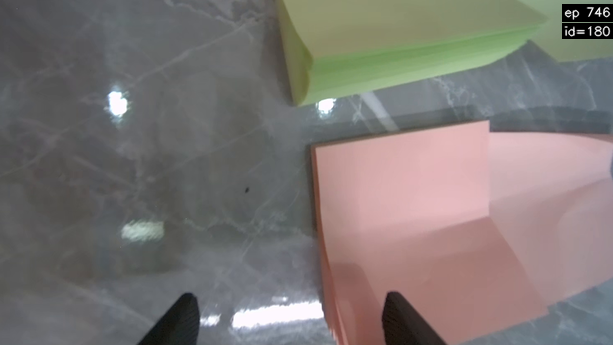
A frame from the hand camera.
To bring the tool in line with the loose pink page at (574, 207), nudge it right.
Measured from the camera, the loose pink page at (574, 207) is 13 centimeters away.
